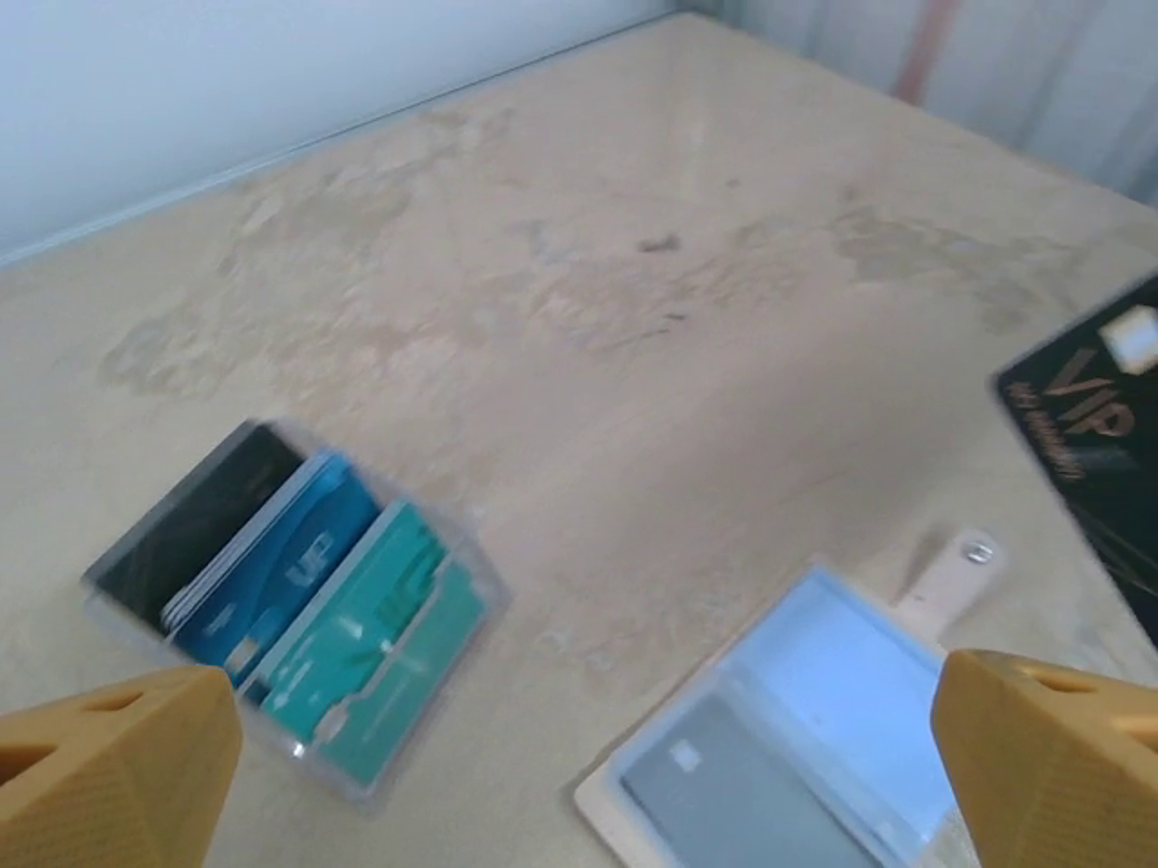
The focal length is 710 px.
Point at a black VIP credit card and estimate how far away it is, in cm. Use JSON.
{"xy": [163, 552], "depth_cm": 26.4}
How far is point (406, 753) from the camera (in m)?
0.28
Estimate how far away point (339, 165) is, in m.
0.56
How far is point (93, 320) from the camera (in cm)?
44.2
